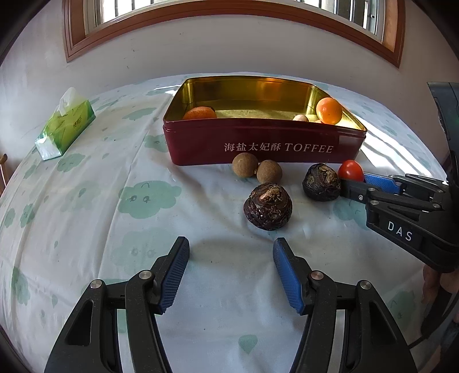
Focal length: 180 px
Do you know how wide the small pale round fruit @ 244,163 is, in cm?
2.3 cm
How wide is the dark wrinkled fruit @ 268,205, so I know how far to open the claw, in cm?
3.5 cm
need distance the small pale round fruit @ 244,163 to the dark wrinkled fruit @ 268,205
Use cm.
4.8 cm
